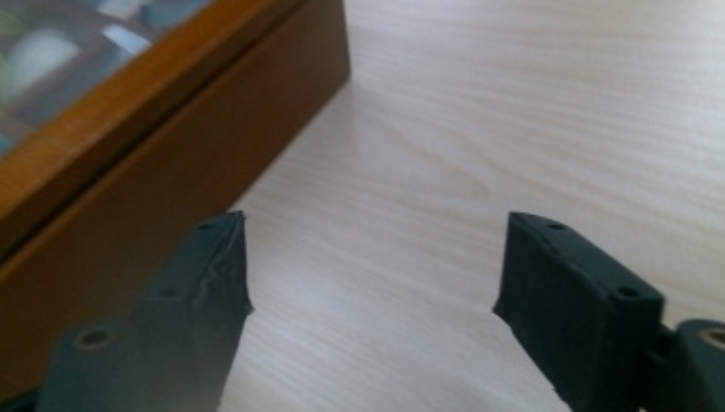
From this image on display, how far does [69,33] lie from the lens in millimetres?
195

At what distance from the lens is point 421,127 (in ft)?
0.693

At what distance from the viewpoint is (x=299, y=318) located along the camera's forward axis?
157 mm

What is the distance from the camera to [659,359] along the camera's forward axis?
0.069 metres

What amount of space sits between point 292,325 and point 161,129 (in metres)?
0.079

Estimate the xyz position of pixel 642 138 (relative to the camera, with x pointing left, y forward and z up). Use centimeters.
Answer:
(-11.3, 19.5, 2.7)

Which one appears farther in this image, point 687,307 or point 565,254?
point 687,307

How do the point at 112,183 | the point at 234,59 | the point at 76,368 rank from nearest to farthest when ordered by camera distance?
the point at 76,368 < the point at 112,183 < the point at 234,59

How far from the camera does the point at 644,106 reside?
8.08 inches

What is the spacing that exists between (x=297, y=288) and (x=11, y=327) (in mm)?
87

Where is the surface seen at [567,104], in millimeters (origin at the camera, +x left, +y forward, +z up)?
(-90, 212, 45)

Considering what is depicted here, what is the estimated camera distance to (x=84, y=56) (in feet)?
0.594

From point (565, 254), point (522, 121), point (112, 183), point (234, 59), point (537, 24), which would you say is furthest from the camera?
point (537, 24)

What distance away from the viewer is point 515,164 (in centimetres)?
19.2

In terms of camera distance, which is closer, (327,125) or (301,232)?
(301,232)

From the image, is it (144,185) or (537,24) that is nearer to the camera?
(144,185)

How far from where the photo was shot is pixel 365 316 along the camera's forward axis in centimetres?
15.6

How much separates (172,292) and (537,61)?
0.710ft

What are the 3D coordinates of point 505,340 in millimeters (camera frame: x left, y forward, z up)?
(-44, 147, -42)

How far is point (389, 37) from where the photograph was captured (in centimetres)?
26.1

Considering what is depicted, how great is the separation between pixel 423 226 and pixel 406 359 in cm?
5.2

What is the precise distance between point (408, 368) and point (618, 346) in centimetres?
8.2

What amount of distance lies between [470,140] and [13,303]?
174mm
